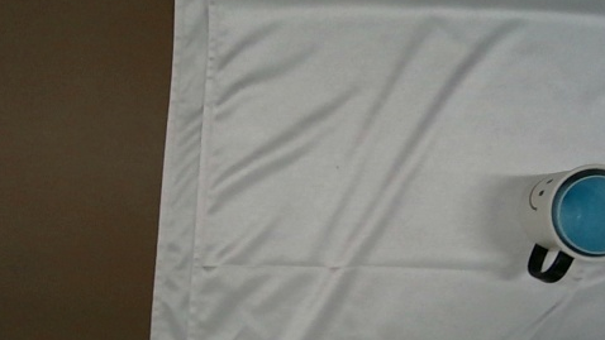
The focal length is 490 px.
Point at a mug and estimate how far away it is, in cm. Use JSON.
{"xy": [580, 214], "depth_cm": 47.0}
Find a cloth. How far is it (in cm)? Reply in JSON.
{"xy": [363, 119], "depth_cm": 56.5}
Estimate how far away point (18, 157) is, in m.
0.58
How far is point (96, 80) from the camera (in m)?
0.58
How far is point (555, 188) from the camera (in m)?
0.47
